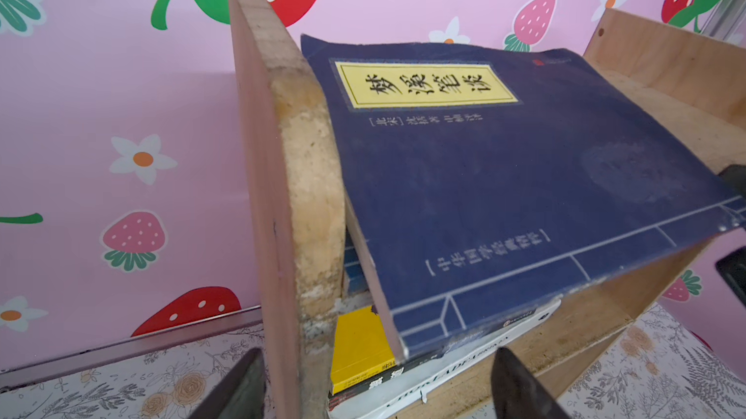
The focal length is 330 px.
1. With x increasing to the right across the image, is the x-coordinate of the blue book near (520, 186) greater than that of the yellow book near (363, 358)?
Yes.
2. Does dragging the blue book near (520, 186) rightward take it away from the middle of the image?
Yes.
